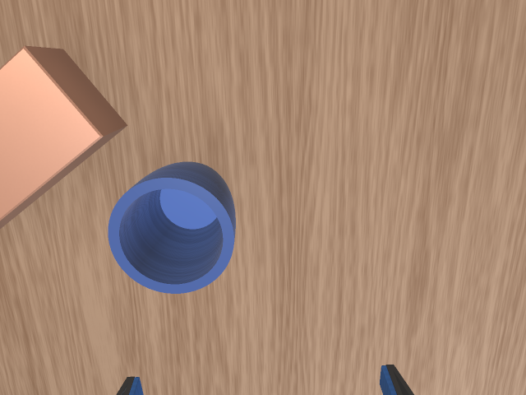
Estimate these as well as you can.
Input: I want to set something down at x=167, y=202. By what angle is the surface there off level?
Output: 0°
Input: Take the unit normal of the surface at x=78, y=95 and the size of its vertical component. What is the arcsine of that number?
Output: 0°
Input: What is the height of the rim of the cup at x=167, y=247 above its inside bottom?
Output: 5 centimetres
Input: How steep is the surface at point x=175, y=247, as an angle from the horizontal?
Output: 83°
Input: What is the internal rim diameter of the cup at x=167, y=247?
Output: 4 centimetres
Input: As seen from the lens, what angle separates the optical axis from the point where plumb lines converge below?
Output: 18°
